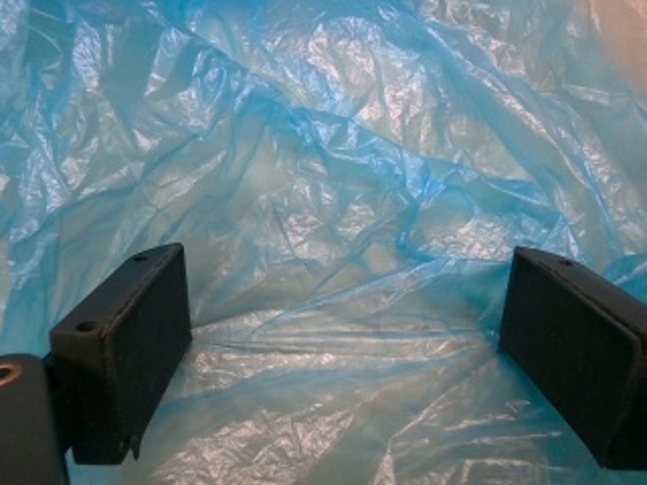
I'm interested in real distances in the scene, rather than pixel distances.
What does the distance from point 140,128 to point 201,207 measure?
0.036 metres

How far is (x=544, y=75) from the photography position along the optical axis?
16.1 centimetres

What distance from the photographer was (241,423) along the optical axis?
0.386 ft

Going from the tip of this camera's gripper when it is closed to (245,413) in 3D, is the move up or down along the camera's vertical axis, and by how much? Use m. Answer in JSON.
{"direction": "down", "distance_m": 0.040}

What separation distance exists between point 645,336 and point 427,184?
8.3cm

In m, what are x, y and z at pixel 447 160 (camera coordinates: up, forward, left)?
(0.026, 0.141, -0.040)

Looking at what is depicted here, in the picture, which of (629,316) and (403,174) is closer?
(629,316)

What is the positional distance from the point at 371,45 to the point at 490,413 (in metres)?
0.126

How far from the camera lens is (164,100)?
0.149 m

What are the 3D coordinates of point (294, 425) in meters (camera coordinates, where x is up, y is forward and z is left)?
(-0.049, 0.116, 0.008)

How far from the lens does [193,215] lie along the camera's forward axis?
137 mm

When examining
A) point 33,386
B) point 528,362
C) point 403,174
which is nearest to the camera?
point 33,386

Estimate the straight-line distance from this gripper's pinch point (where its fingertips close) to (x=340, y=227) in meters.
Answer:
0.027

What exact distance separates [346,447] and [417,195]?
77mm

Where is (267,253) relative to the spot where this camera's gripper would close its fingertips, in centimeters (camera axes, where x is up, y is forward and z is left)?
(0.3, 2.1, 2.2)

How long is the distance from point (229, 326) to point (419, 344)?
0.055m

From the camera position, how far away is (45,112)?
146mm

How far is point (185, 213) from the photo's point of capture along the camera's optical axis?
0.447 feet

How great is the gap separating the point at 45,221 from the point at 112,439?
0.299 feet

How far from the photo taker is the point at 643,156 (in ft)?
0.485

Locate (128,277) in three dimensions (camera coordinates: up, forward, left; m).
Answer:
(-0.007, 0.081, 0.037)

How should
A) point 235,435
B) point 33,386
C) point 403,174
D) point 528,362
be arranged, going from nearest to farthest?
1. point 33,386
2. point 528,362
3. point 235,435
4. point 403,174

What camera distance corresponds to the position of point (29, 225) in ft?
0.434

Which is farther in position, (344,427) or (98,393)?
(344,427)

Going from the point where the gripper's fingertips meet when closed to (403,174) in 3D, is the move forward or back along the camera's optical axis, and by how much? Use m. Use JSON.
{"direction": "forward", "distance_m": 0.029}

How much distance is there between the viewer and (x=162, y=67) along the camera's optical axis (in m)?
0.153

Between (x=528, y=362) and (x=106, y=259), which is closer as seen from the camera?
(x=528, y=362)
